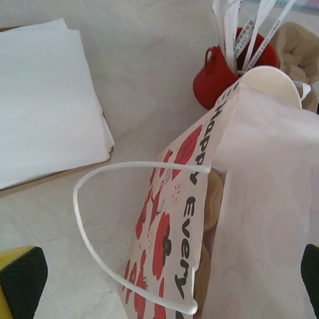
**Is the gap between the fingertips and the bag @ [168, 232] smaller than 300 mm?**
Yes

